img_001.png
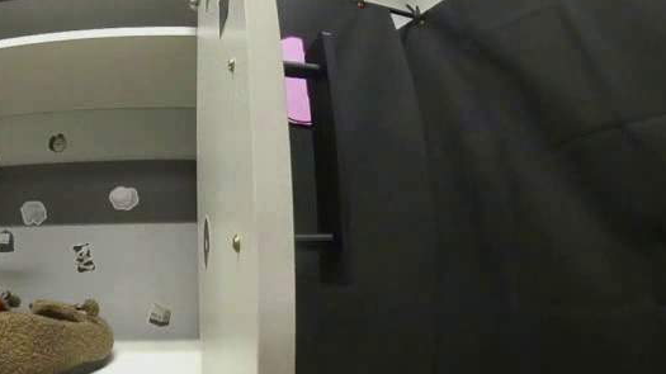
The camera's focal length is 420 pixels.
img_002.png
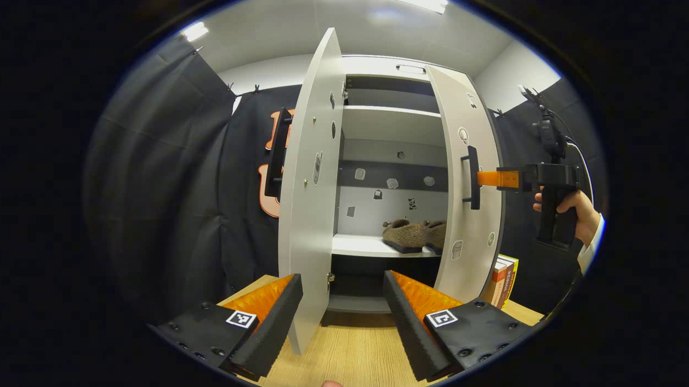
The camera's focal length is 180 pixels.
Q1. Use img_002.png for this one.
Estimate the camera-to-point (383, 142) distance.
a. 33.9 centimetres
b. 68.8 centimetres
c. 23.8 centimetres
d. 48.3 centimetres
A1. b

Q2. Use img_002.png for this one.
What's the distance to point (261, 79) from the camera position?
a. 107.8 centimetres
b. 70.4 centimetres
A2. a

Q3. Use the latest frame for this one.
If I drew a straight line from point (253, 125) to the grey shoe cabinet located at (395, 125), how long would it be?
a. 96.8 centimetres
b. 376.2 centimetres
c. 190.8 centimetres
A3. a

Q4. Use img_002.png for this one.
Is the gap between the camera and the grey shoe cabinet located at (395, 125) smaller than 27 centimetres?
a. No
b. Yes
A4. a

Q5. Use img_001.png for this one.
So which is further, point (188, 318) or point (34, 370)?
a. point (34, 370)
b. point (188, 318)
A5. b

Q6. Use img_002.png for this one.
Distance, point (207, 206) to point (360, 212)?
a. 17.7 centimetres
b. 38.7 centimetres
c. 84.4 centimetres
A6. c

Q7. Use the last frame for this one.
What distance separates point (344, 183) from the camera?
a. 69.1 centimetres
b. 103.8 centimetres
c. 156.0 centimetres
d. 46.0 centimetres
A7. a

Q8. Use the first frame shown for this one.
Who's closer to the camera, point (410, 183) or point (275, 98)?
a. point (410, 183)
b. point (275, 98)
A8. b

